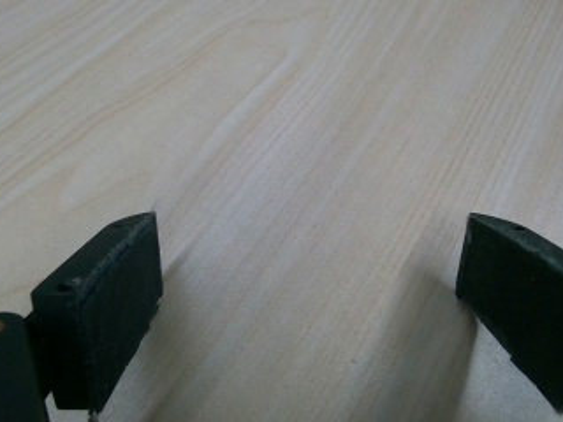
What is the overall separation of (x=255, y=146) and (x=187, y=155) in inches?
0.88

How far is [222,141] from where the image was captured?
12.7cm

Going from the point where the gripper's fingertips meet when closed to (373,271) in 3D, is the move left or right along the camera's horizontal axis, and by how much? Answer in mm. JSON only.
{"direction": "right", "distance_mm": 18}

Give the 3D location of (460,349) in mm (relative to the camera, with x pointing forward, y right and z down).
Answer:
(97, 45, 35)

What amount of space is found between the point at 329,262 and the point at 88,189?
7.7 centimetres

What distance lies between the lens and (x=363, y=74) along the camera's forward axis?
0.467 ft

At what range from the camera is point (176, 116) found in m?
0.13

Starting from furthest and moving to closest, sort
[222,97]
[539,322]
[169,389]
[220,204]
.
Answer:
1. [222,97]
2. [220,204]
3. [169,389]
4. [539,322]

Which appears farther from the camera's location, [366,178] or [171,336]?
[366,178]

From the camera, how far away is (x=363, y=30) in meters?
0.15

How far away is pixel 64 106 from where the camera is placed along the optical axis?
0.13 metres

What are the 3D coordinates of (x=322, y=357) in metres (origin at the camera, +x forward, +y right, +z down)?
(0.096, 0.010, 0.037)

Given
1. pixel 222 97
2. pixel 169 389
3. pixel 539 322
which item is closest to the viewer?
pixel 539 322

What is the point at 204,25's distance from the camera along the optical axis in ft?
0.51

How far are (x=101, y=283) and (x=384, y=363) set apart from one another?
0.07 m

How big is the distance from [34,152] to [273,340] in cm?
9.8

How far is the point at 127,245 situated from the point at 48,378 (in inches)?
1.01

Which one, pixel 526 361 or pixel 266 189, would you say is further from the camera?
pixel 266 189

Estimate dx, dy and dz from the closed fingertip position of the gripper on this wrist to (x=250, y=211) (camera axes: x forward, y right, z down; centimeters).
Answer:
(0.1, -1.7, -0.7)

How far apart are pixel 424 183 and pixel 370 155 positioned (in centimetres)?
1.9

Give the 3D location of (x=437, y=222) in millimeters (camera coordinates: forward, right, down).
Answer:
(114, 46, 3)

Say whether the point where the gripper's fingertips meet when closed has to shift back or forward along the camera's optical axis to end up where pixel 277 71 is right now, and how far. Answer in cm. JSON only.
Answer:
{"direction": "forward", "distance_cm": 2.9}

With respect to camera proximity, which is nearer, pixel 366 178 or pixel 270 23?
pixel 366 178

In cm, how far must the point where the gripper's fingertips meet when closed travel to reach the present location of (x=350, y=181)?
2.2

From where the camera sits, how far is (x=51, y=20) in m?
0.15

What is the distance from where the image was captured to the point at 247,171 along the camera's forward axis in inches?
4.77

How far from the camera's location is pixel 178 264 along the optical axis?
4.19 inches
